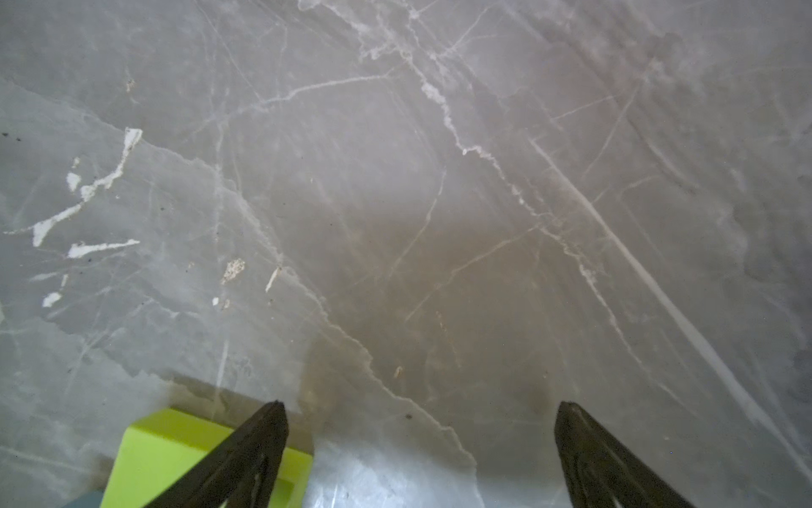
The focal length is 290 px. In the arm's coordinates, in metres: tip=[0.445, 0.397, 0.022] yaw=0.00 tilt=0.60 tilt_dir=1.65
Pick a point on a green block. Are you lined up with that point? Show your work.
Green block: pixel (167, 441)
Going straight down, the gripper lands at: (417, 410)
Gap right in the picture ≈ -0.083 m
Gap up in the picture ≈ -0.008 m
Picture right, in the arm's axes = (cos(yaw), sin(yaw)) = (cos(0.00), sin(0.00)) = (1.000, 0.000)
Picture up, in the arm's axes = (-sin(yaw), cos(yaw)) = (0.000, 1.000)
Move = gap right * picture right + gap up * picture up = -0.083 * (1.000, 0.000) + (-0.008) * (0.000, 1.000) = (-0.083, -0.008) m
New position = tip + move = (0.445, 0.397) + (-0.083, -0.008) = (0.362, 0.389) m
Distance to move = sqrt((-0.083)^2 + (-0.008)^2) = 0.083 m
Lined up (within 0.02 m)? 0.083 >= 0.02, so no
